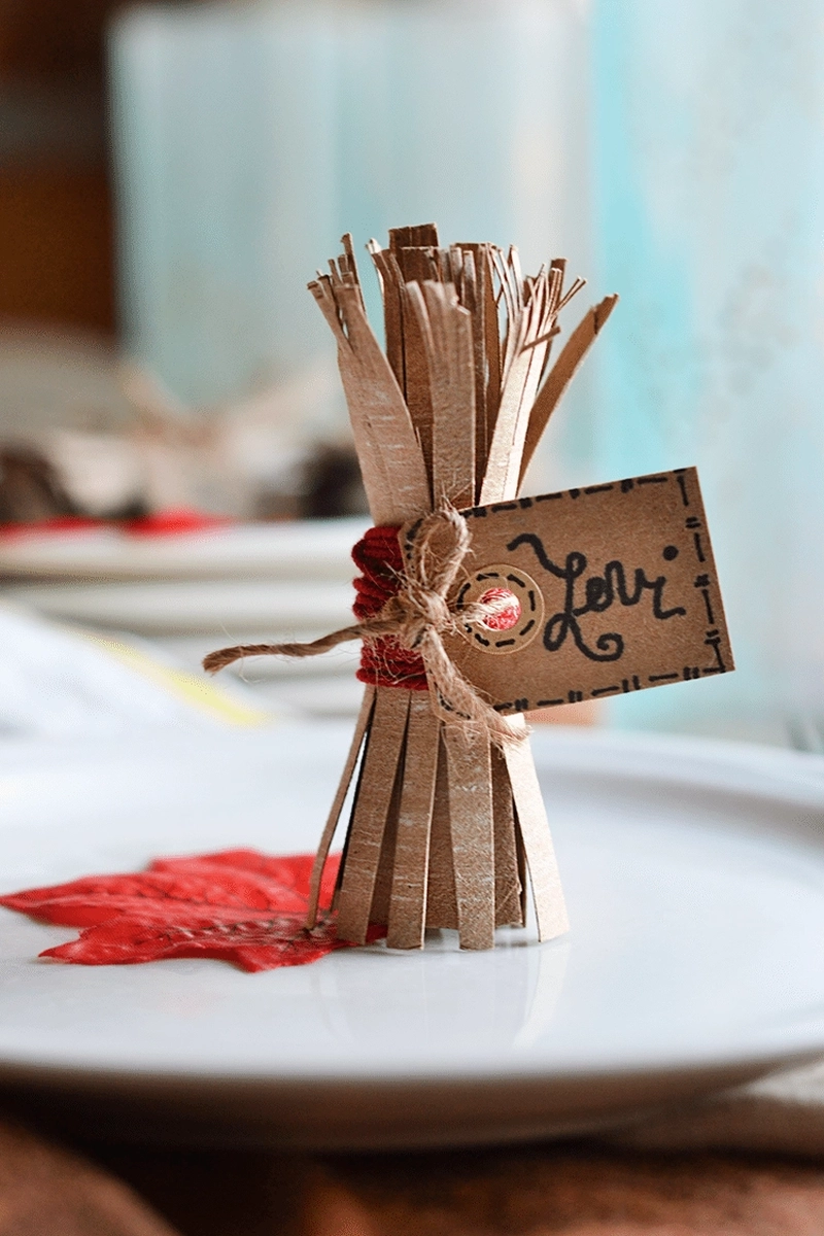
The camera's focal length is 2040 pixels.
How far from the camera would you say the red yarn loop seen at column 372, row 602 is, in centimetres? 31.0 cm
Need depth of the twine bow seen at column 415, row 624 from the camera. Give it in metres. 0.300 m
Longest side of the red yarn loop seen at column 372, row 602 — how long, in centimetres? 2.4 cm
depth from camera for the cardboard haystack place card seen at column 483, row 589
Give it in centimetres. 30.5 cm
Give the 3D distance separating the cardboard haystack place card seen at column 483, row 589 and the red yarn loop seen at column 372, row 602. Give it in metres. 0.018 m
